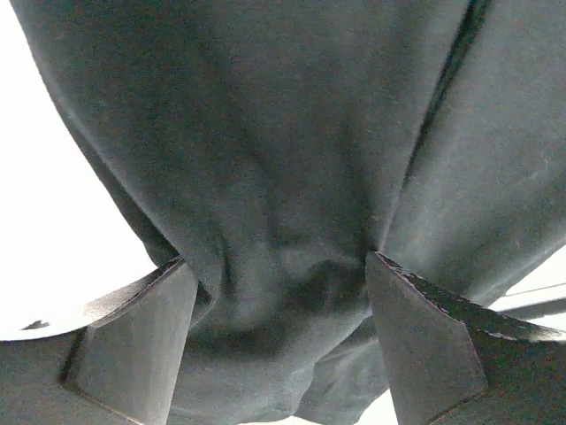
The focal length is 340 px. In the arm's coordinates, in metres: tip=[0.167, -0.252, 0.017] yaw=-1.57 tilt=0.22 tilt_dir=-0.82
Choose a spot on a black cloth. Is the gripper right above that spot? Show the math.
Black cloth: pixel (275, 293)
Going straight down, the gripper lands at: (277, 260)
Gap right in the picture ≈ -0.002 m
Gap up in the picture ≈ -0.019 m
Picture right, in the arm's axes = (cos(yaw), sin(yaw)) = (cos(-1.57), sin(-1.57)) = (0.001, -1.000)
Picture up, in the arm's axes = (-sin(yaw), cos(yaw)) = (1.000, 0.001)
Move = gap right × picture right + gap up × picture up = -0.002 × (0.001, -1.000) + (-0.019) × (1.000, 0.001) = (-0.019, 0.002) m
Goal = tip + move = (0.167, -0.252) + (-0.019, 0.002) = (0.148, -0.250) m
Length of the move = √((-0.019)² + 0.002²) = 0.019 m
Lined up (within 0.02 m)? 0.019 < 0.02, so yes
